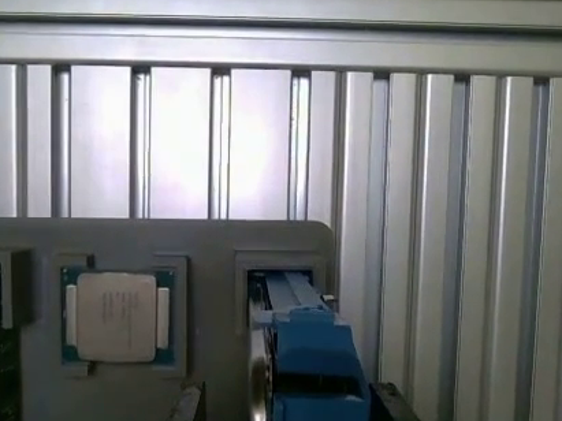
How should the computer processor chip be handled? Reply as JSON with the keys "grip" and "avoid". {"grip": "hold it gently by its edges", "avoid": "touching the contacts underneath, static discharge and dropping it"}
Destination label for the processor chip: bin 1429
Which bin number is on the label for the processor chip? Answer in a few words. Bin 1429
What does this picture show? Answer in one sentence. A grey holder with a computer processor chip in one slot and a blue object at another sits on a ridged silver metal surface.
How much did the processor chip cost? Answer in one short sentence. I can't tell its price from the photo.
What's the range from the camera to pixel (542,114)? Round it. Reply in plain English. 11 inches.
If you measured from the camera, would pixel (354,153) or the point seen at (316,390) be closer? Reply in plain English. The closer one is the point seen at (316,390).
Guess how far the point seen at (492,252) is from the lens. Round it. Reply in plain English. 11 inches from the camera.
Tell me the distance from the camera to the plain grey tray seen at (219,252). Round it. Reply in plain English. 10 inches from the camera.
